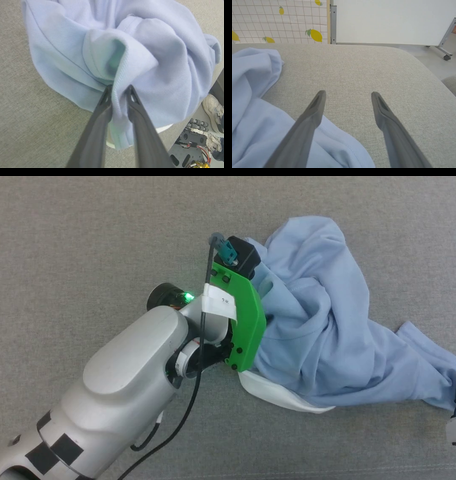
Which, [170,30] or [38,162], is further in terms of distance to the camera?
[38,162]

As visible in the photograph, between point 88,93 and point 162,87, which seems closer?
point 162,87

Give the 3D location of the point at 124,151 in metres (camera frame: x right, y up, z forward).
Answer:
(0.020, -0.102, 0.175)

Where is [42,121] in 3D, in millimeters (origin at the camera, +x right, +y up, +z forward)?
(-81, -44, 134)

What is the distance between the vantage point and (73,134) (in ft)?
0.48

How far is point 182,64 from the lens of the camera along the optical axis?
0.10 metres

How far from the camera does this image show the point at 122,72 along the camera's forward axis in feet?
0.28

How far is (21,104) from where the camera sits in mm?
128

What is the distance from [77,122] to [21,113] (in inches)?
2.44

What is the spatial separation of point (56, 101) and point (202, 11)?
393 millimetres

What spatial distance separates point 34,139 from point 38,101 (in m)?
0.04

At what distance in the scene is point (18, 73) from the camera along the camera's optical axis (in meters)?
0.13

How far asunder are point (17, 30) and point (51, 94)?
3.42 inches

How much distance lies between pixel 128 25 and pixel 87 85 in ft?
0.27

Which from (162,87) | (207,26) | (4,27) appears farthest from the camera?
(207,26)

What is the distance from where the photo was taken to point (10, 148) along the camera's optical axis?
12.2 cm

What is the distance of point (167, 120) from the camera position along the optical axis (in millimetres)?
118

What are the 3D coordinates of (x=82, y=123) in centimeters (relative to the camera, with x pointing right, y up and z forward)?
(-3.9, -5.1, 15.0)

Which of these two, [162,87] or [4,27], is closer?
[162,87]

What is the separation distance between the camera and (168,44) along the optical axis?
0.346 ft

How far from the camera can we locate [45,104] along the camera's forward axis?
13.7 cm

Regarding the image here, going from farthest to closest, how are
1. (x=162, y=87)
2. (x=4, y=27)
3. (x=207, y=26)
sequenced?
(x=207, y=26) > (x=4, y=27) > (x=162, y=87)
